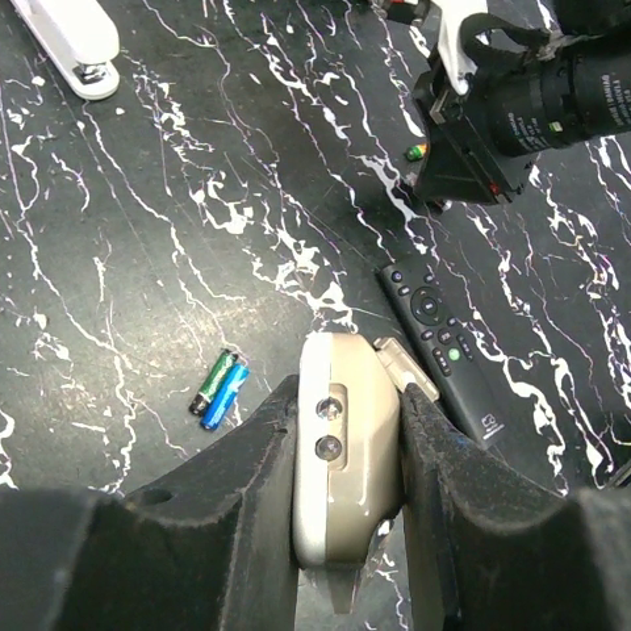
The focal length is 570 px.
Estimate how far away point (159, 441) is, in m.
0.33
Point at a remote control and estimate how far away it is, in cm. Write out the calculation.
Location: (439, 335)
Opposite edges: (402, 260), (494, 443)
Span in pixels = sqrt((494 - 402)**2 + (443 - 260)**2) = 205 px
Physical span ~ 15.0 cm
Distance = focal length * physical span / span in pixels = 570 * 15.0 / 205 = 41.7 cm
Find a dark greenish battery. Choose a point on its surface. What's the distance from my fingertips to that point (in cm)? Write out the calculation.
Where the fingertips would meet: pixel (352, 388), depth ~ 14.9 cm
Dark greenish battery: pixel (226, 360), depth ~ 35.1 cm
Ahead = object depth - fingertip depth = 35.1 - 14.9 = 20.2 cm
Right of the fingertips ~ -8.1 cm
Down from the fingertips ~ 0.7 cm
Distance = sqrt(ahead**2 + right**2 + down**2) = sqrt(20.2**2 + (-8.1)**2 + 0.7**2) = 21.8 cm
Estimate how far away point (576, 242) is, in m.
0.52
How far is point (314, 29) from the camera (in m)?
0.45
